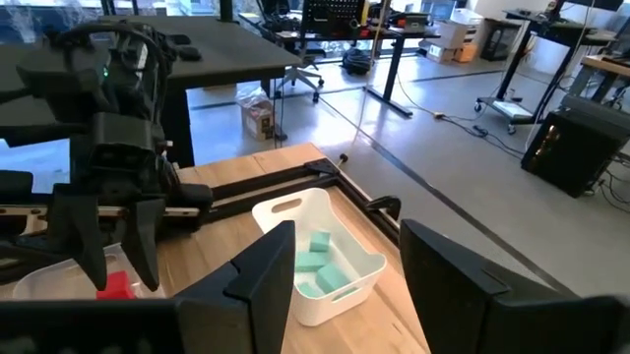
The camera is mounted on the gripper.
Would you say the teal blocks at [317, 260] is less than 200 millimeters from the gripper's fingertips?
No
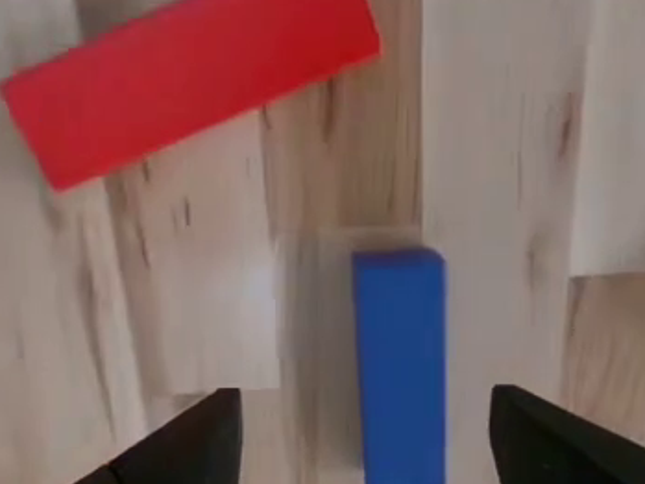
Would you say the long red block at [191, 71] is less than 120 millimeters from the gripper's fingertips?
Yes
